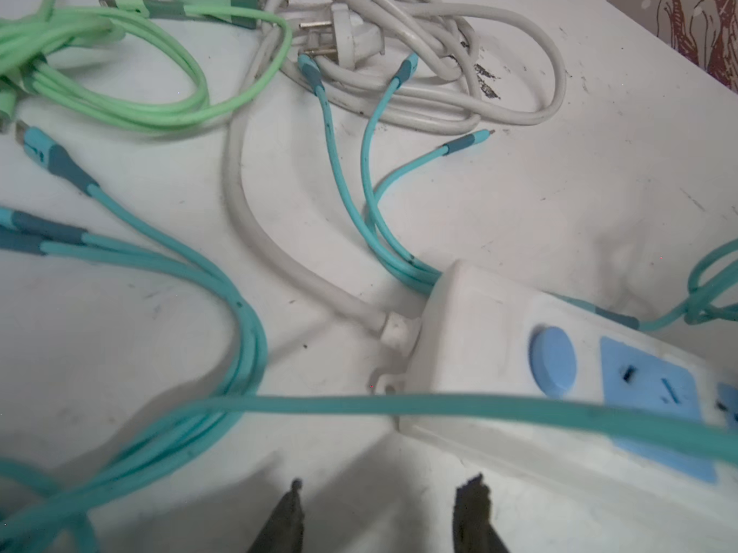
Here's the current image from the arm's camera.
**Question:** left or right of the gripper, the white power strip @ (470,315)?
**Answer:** With the gripper as reference, the white power strip @ (470,315) sits to the right.

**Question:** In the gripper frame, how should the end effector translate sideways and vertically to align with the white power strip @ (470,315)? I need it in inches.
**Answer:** To line the gripper up with the white power strip @ (470,315) in its own frame, it should move 1.2 in to the right and 1.4 in up.

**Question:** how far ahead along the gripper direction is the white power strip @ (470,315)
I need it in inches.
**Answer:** In the pointing direction, the distance still to close between the jaws and the white power strip @ (470,315) is 1.3 in.

